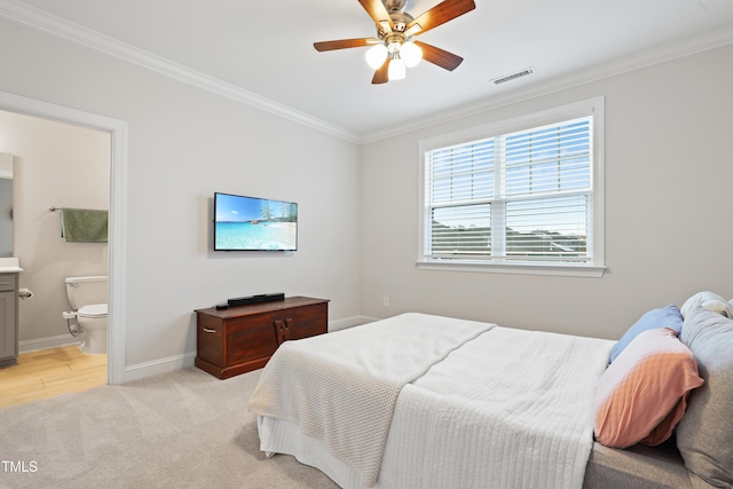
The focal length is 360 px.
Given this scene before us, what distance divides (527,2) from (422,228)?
2.50 meters

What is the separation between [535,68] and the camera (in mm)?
3148

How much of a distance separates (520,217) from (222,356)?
3094 mm

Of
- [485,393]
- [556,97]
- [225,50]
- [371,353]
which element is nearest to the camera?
[485,393]

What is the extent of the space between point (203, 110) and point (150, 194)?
0.93 metres

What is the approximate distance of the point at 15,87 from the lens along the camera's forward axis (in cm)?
240

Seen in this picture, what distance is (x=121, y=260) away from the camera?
9.30 ft

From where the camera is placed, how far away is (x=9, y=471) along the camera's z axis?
5.69ft

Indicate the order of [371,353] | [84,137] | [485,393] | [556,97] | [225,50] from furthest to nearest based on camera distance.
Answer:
[84,137]
[556,97]
[225,50]
[371,353]
[485,393]

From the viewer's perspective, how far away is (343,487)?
5.28ft

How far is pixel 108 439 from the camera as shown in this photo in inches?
80.2

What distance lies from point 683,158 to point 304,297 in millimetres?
3715

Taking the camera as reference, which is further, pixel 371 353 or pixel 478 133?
pixel 478 133

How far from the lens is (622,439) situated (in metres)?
1.07

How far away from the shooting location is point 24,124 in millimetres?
3701

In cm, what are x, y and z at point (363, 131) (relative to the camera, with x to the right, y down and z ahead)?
(-4, -151, 482)

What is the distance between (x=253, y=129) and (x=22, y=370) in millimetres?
3007

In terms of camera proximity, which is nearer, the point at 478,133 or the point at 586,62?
the point at 586,62

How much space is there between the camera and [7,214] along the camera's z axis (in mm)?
3602

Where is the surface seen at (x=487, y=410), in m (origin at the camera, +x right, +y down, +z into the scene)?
(0.42, 0.58, 1.25)

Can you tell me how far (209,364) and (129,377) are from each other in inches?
22.9

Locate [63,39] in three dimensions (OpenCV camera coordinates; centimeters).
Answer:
(-215, -146, 257)

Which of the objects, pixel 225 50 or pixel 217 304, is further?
pixel 217 304
